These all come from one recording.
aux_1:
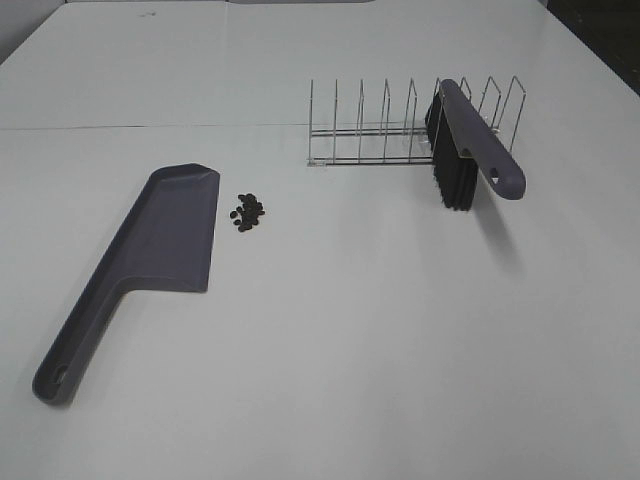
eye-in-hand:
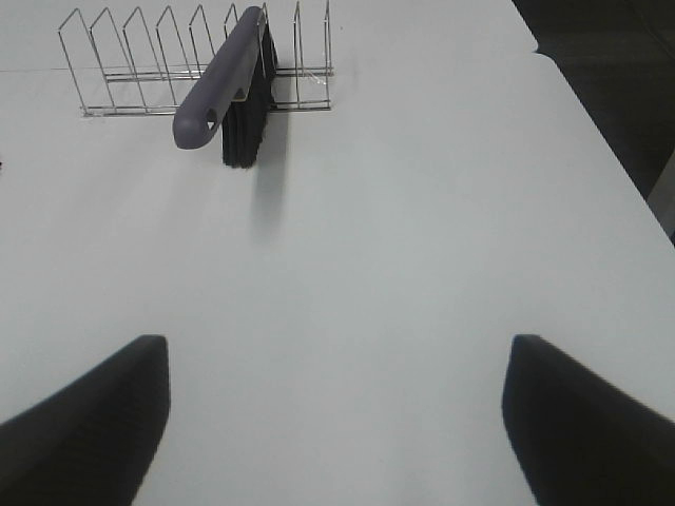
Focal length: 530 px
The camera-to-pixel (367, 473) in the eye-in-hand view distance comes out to 0.339 m.
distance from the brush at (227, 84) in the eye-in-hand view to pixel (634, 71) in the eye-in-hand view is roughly 2.108 m
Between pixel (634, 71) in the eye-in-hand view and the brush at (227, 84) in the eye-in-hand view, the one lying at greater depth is pixel (634, 71) in the eye-in-hand view.
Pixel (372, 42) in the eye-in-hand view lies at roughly 0.735 m from the camera.
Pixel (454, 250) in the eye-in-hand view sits 0.470 m from the camera.
